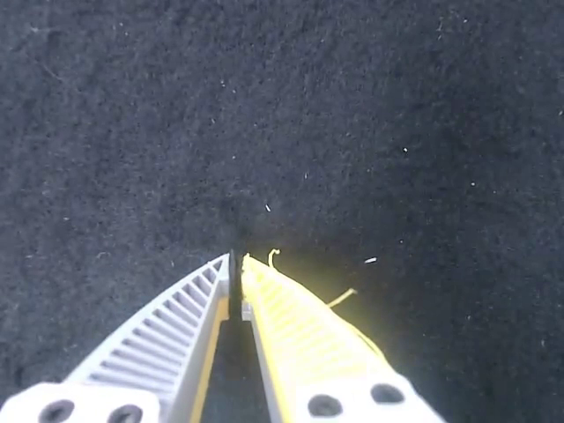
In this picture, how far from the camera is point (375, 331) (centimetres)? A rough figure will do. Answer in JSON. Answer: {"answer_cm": 13}
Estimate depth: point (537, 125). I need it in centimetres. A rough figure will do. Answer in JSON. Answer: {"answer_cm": 14}
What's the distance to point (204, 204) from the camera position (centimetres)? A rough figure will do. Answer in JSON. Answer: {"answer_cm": 13}
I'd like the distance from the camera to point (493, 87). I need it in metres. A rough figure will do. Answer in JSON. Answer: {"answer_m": 0.14}
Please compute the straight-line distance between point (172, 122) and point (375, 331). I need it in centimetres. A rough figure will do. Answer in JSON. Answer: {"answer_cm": 10}
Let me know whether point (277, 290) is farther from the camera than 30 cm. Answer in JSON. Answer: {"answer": false}
